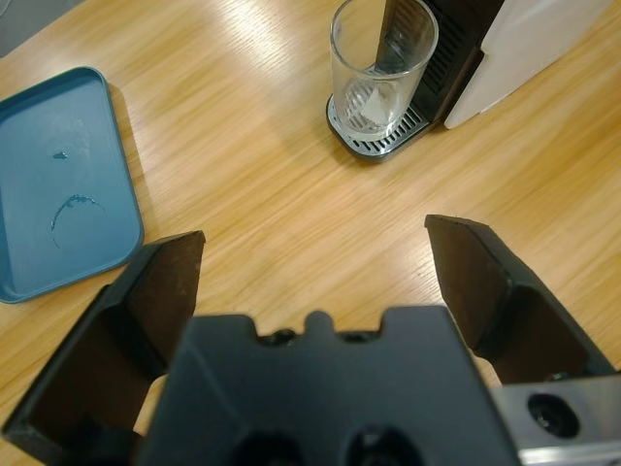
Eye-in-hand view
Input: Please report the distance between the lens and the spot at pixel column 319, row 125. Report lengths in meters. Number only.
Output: 0.302
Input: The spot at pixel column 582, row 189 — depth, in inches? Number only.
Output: 10.9
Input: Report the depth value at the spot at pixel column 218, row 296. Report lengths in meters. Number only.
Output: 0.276
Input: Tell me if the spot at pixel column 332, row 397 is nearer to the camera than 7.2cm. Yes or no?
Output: yes
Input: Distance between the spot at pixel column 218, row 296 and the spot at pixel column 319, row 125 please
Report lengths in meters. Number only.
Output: 0.202
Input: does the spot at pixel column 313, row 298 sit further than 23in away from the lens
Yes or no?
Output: no
